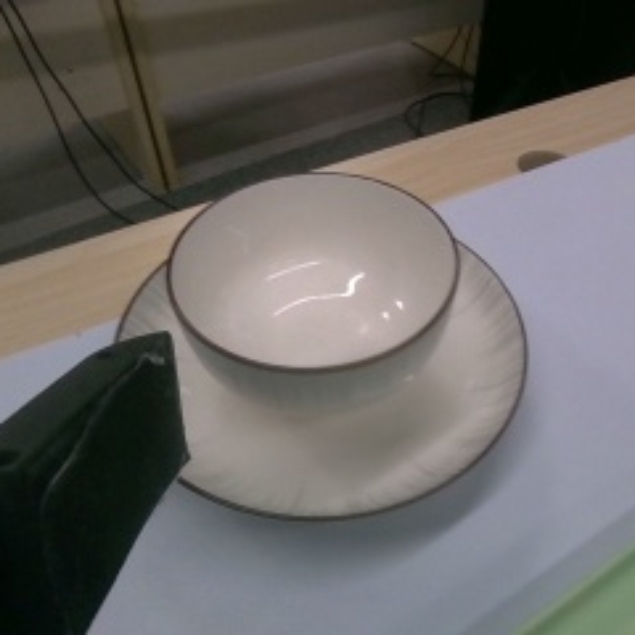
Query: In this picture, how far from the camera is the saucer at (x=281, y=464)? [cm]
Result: 23.6 cm
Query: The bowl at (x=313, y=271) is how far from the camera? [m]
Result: 0.288 m
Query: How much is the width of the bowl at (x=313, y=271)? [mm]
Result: 109 mm
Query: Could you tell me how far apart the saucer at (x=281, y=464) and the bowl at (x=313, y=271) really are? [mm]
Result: 99 mm
